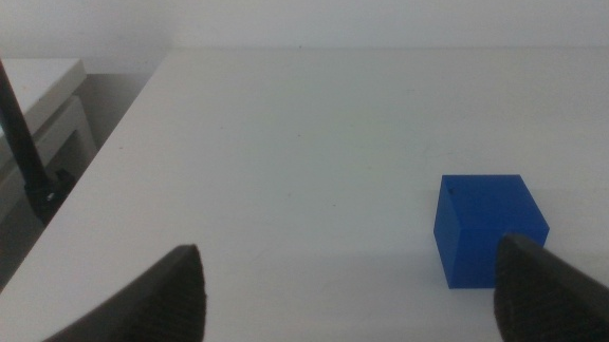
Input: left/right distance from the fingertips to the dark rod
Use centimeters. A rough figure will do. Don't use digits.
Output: left by twenty-eight centimetres
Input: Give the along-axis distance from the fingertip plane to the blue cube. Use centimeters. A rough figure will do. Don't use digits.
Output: thirteen centimetres
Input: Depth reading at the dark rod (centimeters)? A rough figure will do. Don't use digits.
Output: forty-two centimetres
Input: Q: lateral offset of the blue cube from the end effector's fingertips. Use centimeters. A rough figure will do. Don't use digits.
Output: right by eight centimetres
